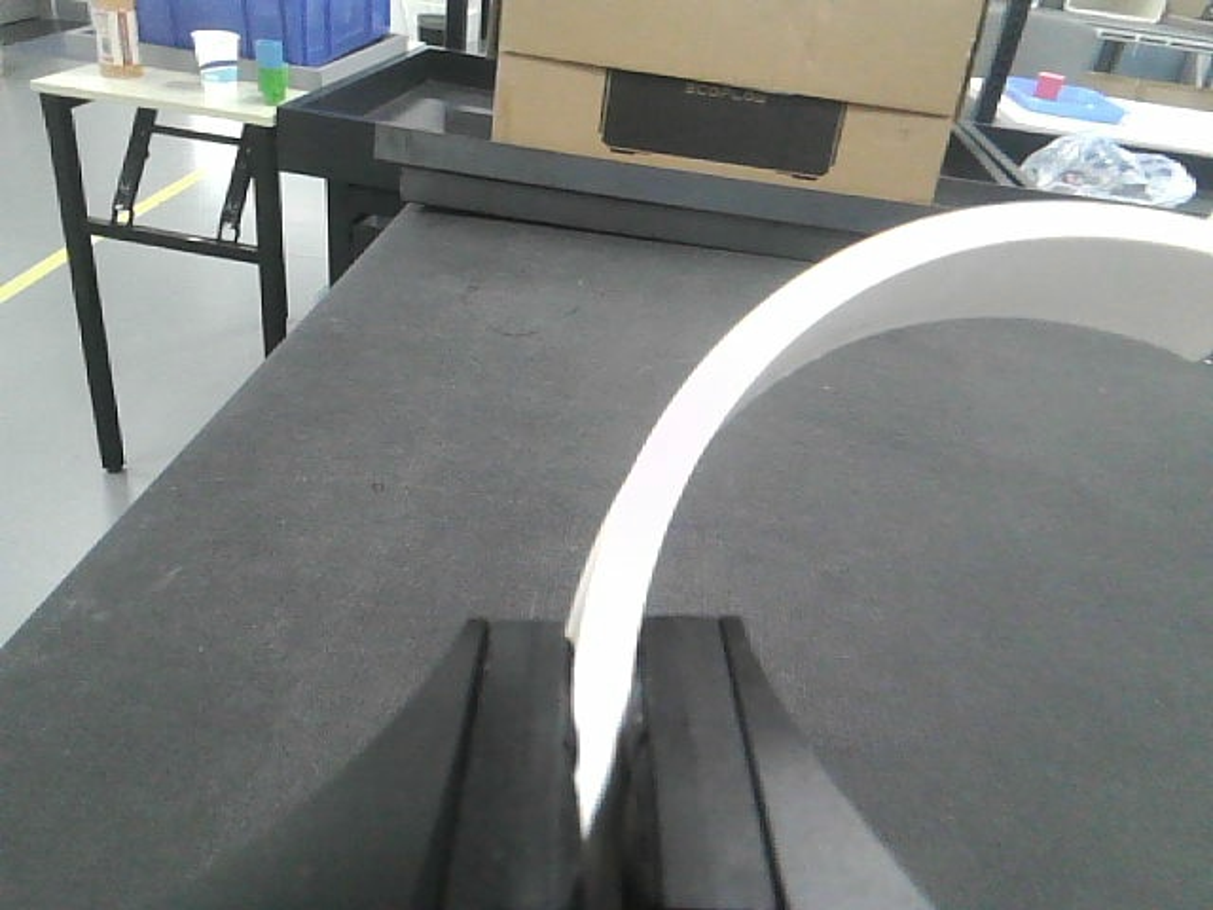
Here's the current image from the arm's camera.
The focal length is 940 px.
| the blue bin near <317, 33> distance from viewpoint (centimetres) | 156.4 |
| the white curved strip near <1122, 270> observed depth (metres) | 0.153 |
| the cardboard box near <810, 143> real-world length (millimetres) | 456 |
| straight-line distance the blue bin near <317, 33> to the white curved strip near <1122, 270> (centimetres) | 162.3 |
